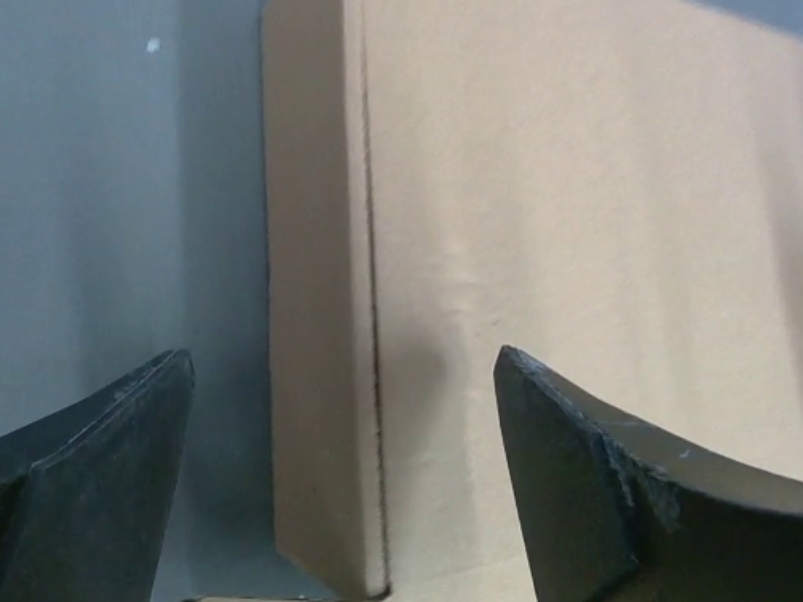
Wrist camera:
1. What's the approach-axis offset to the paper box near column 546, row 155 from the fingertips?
Around 68 millimeters
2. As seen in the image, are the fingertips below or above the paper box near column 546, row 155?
Below
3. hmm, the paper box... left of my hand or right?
Right
